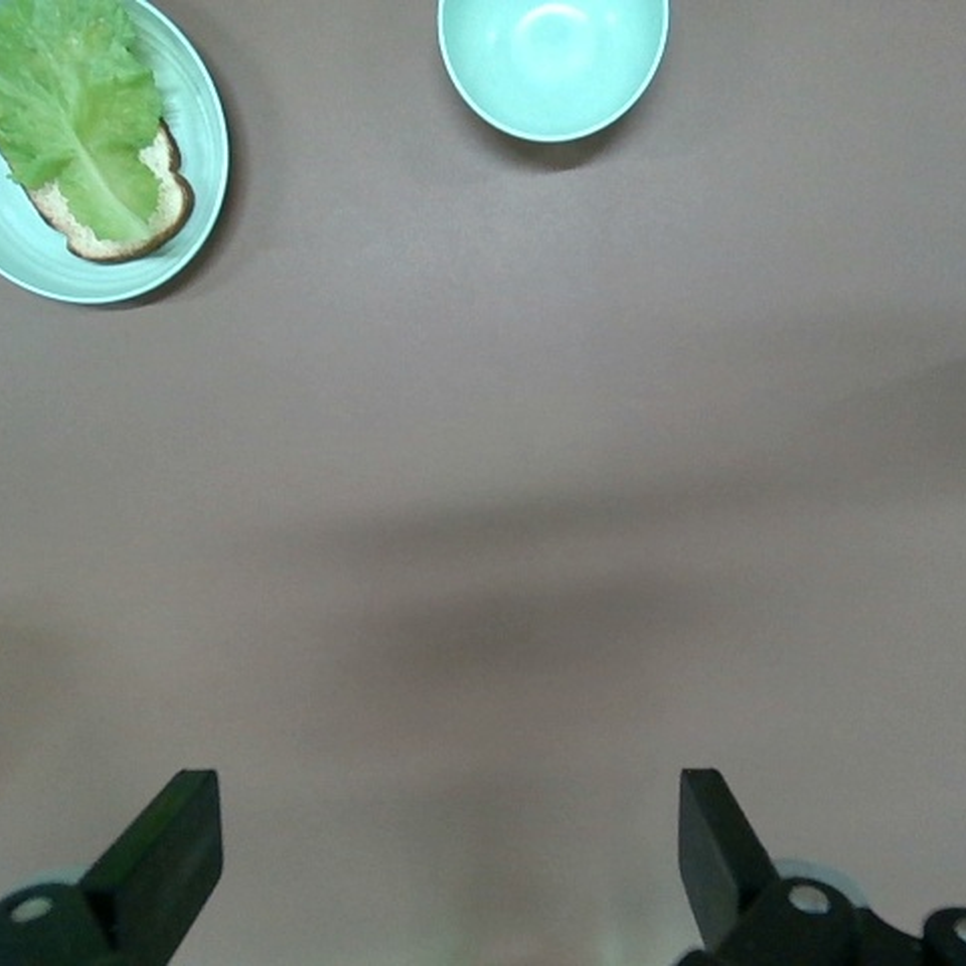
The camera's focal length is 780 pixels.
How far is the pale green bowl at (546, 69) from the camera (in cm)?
46.6
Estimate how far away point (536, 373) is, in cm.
54.3
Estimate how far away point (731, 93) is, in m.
0.503
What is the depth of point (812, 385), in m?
0.541
